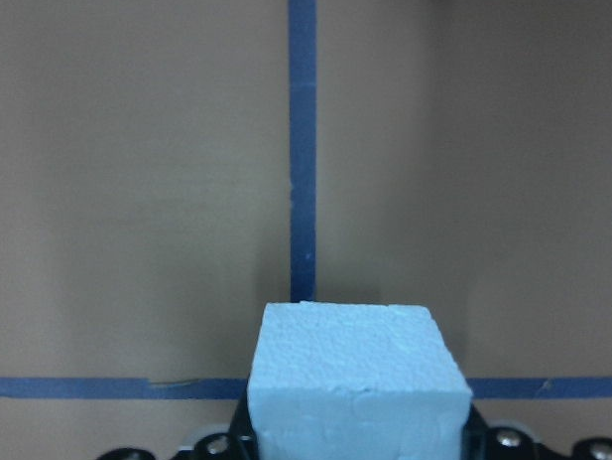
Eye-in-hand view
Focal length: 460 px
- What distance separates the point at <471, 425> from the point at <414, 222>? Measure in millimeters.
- 76 millimeters
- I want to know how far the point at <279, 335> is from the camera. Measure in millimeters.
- 144 millimeters
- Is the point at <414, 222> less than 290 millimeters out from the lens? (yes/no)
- Yes
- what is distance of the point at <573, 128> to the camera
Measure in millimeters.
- 165 millimeters
